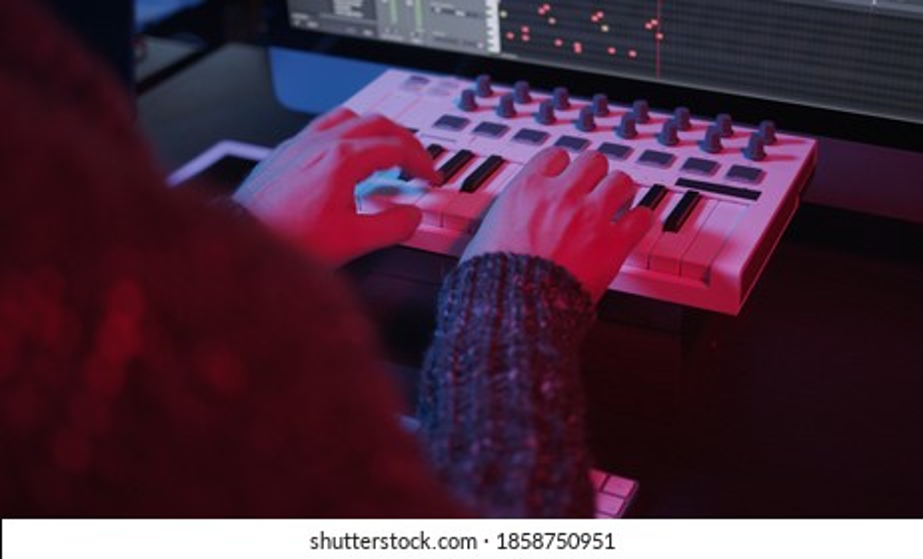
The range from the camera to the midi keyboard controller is 1.4 m.
